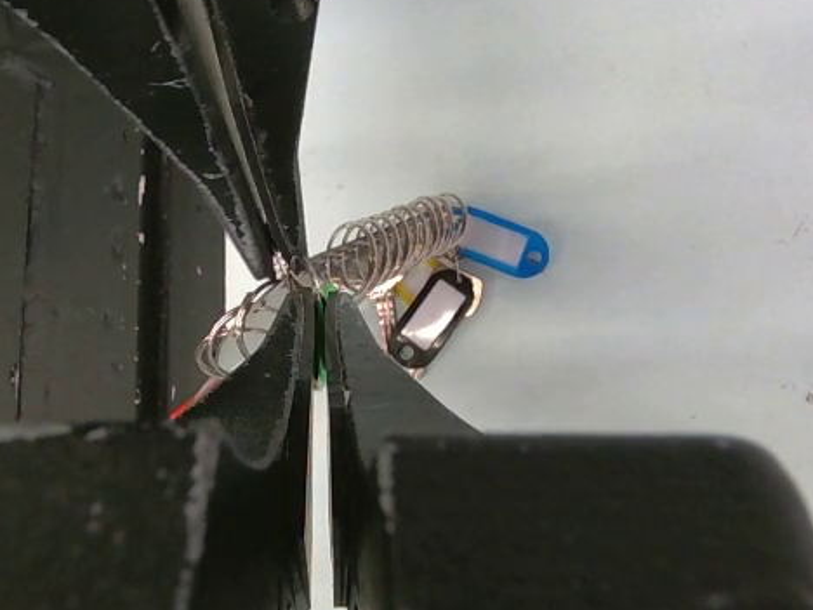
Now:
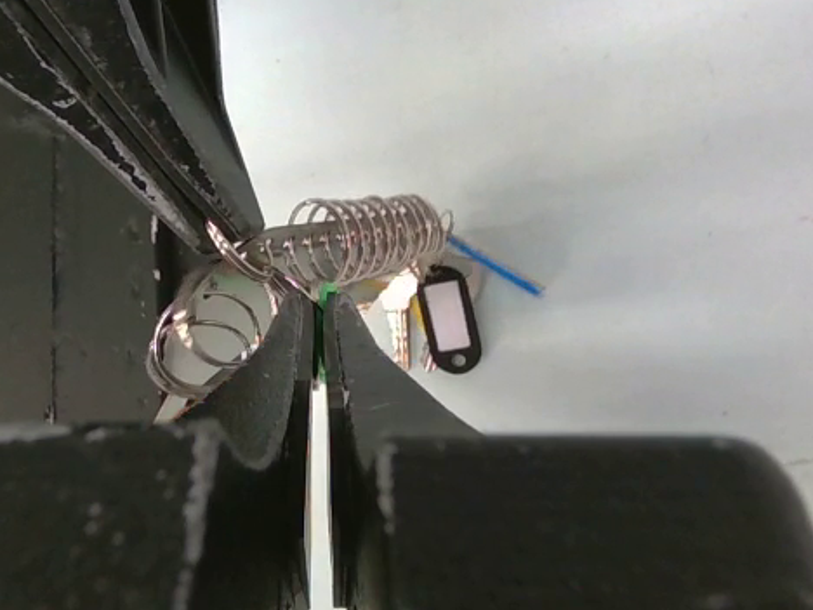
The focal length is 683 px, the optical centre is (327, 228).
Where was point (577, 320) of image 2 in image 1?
[563, 319]
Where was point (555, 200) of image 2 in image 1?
[551, 201]
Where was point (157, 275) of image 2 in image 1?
[141, 238]
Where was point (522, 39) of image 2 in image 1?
[532, 40]
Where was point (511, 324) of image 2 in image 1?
[500, 317]
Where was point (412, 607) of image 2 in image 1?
on the gripper
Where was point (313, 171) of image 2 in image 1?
[316, 148]
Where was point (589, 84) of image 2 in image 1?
[593, 92]
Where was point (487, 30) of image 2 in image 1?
[498, 27]
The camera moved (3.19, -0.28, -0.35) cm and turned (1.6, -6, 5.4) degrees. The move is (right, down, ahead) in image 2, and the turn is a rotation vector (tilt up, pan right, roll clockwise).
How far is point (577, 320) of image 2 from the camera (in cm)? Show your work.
In image 1: (563, 319)
Lens distortion: small
Without the rotation = (563, 319) rotated by (-1.6, 6, -5.4) degrees = (656, 316)
Parallax in x = 656 − 577 = 79 px
Pixels from centre = 656 − 327 = 329 px
Depth = (focal length × move right − pixels from centre × move ahead) / parallax = (683 × 3.19 − 329 × (-0.35)) / 79 = (2178.77 − (-115.15)) / 79 = 2293.92 / 79 = 29.0 cm
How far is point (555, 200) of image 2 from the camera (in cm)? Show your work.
In image 1: (551, 201)
Lens distortion: small
Without the rotation = (551, 201) rotated by (-1.6, 6, -5.4) degrees = (630, 194)
Parallax in x = 630 − 555 = 75 px
Pixels from centre = 630 − 327 = 303 px
Depth = (focal length × move right − pixels from centre × move ahead) / parallax = (683 × 3.19 − 303 × (-0.35)) / 75 = (2178.77 − (-106.05)) / 75 = 2284.82 / 75 = 30.5 cm
